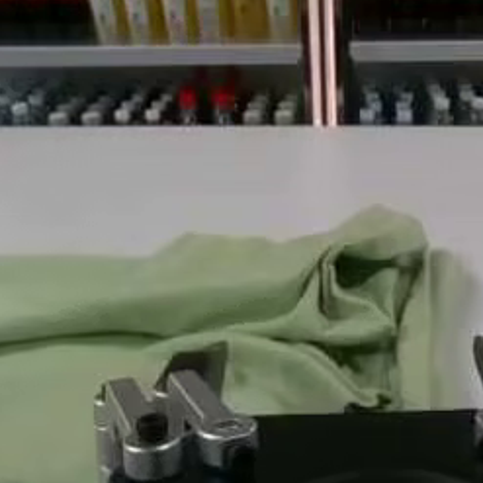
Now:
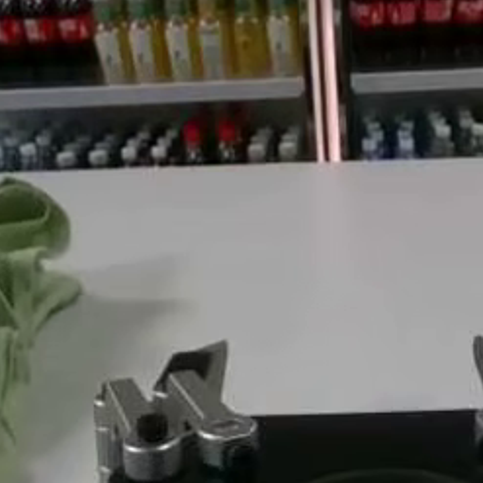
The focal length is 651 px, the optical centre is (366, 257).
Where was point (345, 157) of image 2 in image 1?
[342, 123]
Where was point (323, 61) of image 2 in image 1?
[322, 30]
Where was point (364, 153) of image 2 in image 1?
[362, 122]
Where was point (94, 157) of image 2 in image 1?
[87, 118]
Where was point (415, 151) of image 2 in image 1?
[413, 122]
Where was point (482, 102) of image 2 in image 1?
[482, 76]
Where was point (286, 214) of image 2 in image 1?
[268, 177]
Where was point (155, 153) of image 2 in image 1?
[149, 116]
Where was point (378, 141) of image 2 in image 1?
[376, 112]
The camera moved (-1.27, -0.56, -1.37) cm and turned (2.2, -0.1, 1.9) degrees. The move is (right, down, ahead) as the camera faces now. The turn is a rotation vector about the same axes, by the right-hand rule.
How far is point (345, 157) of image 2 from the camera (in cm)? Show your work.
In image 1: (342, 123)
Lens distortion: small
Without the rotation = (342, 123) rotated by (-2.2, 0.1, -1.9) degrees = (339, 150)
Shift in y = 150 - 157 = -7 px, too small to triangulate
Estimated depth ~ 137.1 cm
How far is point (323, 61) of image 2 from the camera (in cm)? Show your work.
In image 1: (322, 30)
Lens distortion: small
Without the rotation = (322, 30) rotated by (-2.2, 0.1, -1.9) degrees = (317, 59)
Shift in x = 317 - 323 = -6 px, too small to triangulate
Estimated depth ~ 127.1 cm
